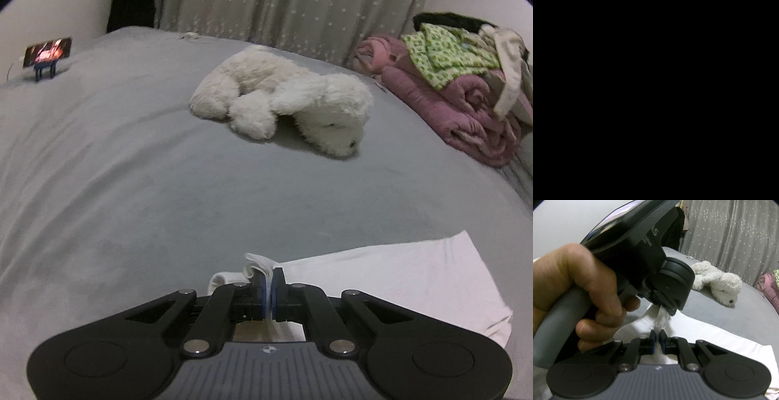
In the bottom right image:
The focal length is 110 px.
| estimated 3D distance, the pale curtain at [733, 235] to point [698, 324] | 94 inches |
| depth separation the pale curtain at [733, 235] to point [710, 255] | 20 inches |
| camera range to point [698, 324] | 9 inches |
| point [683, 265] distance from lens | 4 inches |
